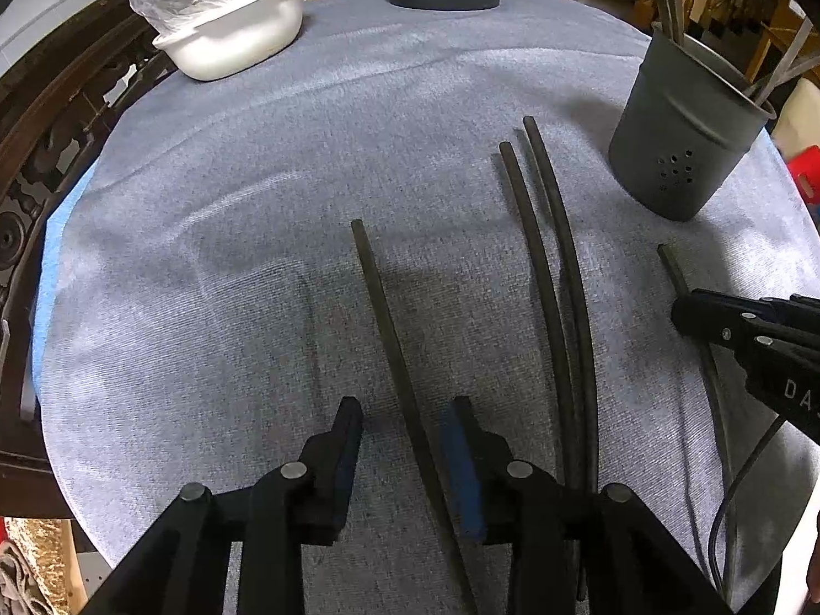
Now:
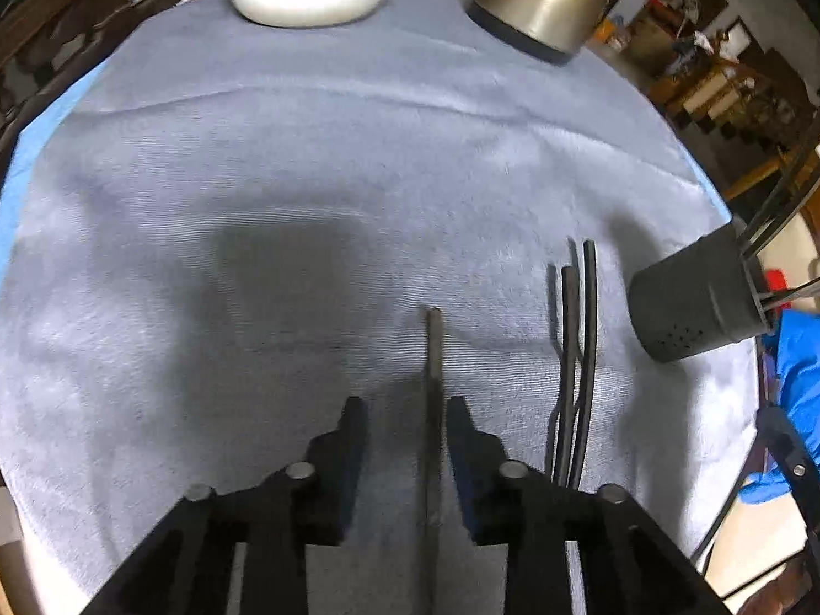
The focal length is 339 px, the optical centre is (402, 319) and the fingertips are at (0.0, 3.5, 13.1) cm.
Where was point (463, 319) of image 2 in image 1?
[401, 221]
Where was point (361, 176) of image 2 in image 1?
[296, 149]
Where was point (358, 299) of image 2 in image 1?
[297, 234]
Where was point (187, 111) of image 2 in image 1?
[165, 160]
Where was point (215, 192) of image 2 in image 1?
[188, 203]
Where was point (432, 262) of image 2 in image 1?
[363, 187]
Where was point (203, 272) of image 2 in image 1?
[184, 260]
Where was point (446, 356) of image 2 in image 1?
[375, 253]
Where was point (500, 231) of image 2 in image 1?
[431, 143]
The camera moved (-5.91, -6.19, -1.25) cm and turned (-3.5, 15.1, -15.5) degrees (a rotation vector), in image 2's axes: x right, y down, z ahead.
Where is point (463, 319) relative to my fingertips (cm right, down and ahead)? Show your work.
Match in image 1: (401, 221)
Lens distortion: small
With the camera's turn undone = (401, 221) rotated by (3.5, -15.1, 15.5) degrees = (341, 186)
Parallax in y = 186 - 319 = -133 px
Pixels from centre = 186 - 319 = -133 px
Depth = (focal length * move down - pixels from centre * move ahead) / parallax = (339 * (-6.19) - (-133) * (-1.25)) / (-133) = (-2098.41 - 166.25) / (-133) = -2264.66 / (-133) = 17.0 cm
Right of the camera = (x - centre x) * depth / focal length = (463 - 402) * 17.0 / 339 = 3.1 cm
Down from the camera = (y - centre y) * depth / focal length = (319 - 319) * 17.0 / 339 = 0.0 cm
Offset = (right, down, depth) - fingertips = (3.1, 0.0, 17.0) - (0.0, 3.5, 13.1) = (3.1, -3.5, 3.9) cm
If I closed now, would that point be between the fingertips? no
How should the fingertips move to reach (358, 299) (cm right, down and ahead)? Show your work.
Match in image 1: (297, 234)
Lens distortion: small
With the camera's turn undone = (297, 234) rotated by (3.5, -15.1, 15.5) degrees = (221, 158)
Parallax in y = 158 - 299 = -141 px
Pixels from centre = 158 - 319 = -161 px
Depth = (focal length * move down - pixels from centre * move ahead) / parallax = (339 * (-6.19) - (-161) * (-1.25)) / (-141) = (-2098.41 - 201.25) / (-141) = -2299.66 / (-141) = 16.3 cm
Right of the camera = (x - centre x) * depth / focal length = (358 - 402) * 16.3 / 339 = -2.1 cm
Down from the camera = (y - centre y) * depth / focal length = (299 - 319) * 16.3 / 339 = -1.0 cm
Offset = (right, down, depth) - fingertips = (-2.1, -1.0, 16.3) - (0.0, 3.5, 13.1) = (-2.1, -4.5, 3.2) cm
If I closed now, would that point be between the fingertips? no
